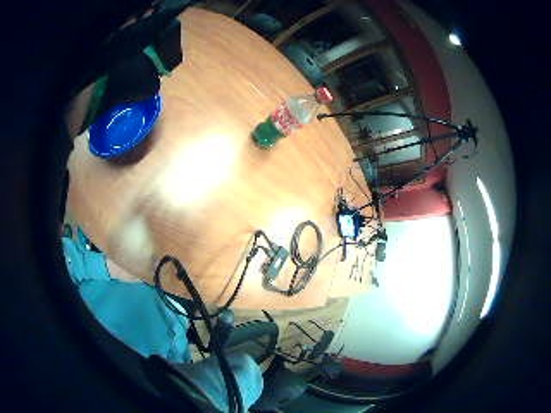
distance from camera to the spot at x=291, y=243 (cm)?
Roughly 38.6 centimeters
distance from camera to the spot at x=271, y=257 (cm)?
Roughly 31.2 centimeters
distance from camera to the spot at x=290, y=248 (cm)?
Roughly 38.0 centimeters
